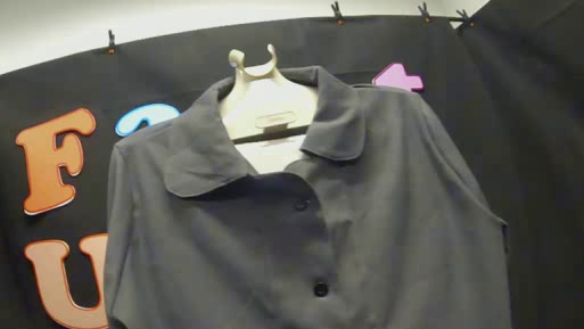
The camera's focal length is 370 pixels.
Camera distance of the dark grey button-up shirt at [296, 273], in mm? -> Estimated at 368 mm.
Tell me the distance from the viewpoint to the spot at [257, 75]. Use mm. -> That's 490 mm.
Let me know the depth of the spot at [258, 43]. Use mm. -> Roughly 1212 mm.
